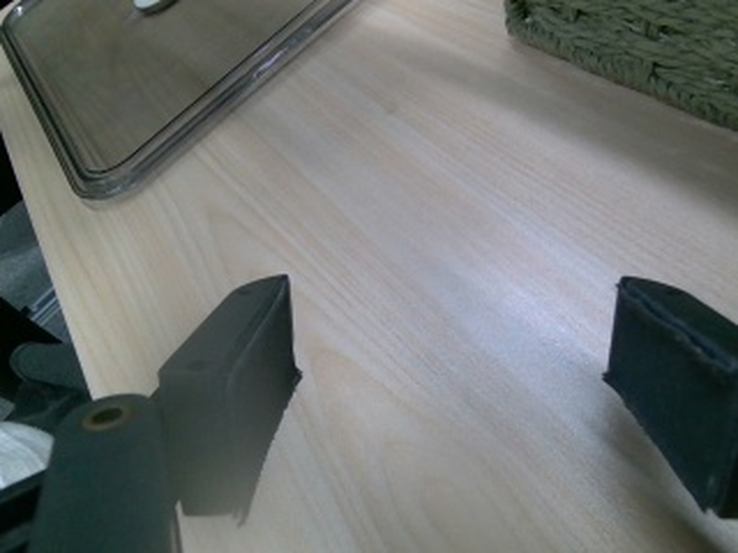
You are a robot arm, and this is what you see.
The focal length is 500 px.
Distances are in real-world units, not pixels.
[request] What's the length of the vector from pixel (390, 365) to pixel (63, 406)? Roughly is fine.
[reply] From pixel (390, 365) to pixel (63, 406) it is 24 cm.
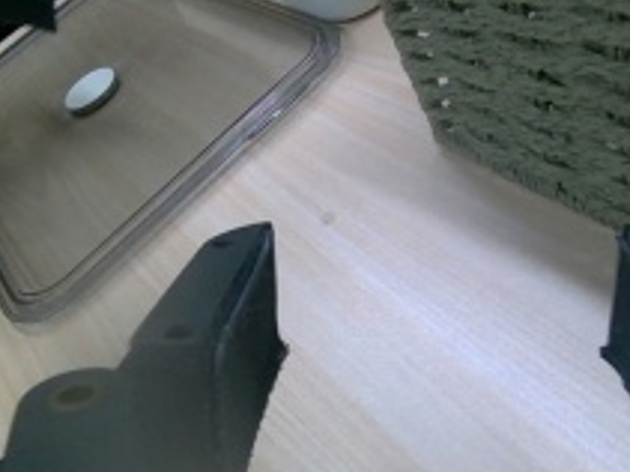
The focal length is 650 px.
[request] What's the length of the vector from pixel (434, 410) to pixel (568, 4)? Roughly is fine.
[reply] From pixel (434, 410) to pixel (568, 4) it is 12 cm.
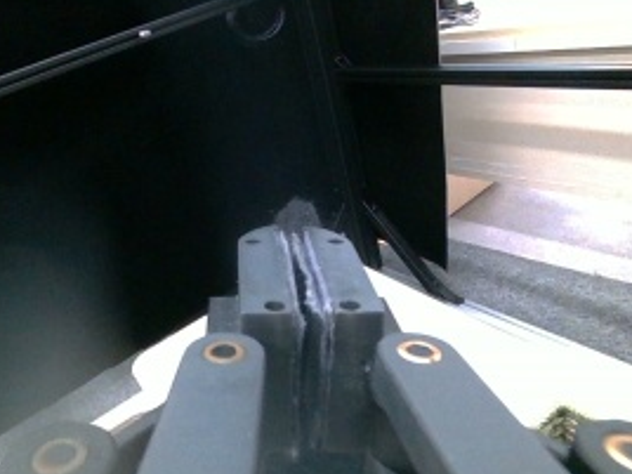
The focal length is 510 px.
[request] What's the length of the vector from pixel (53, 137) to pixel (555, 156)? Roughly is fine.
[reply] From pixel (53, 137) to pixel (555, 156) it is 138 cm.
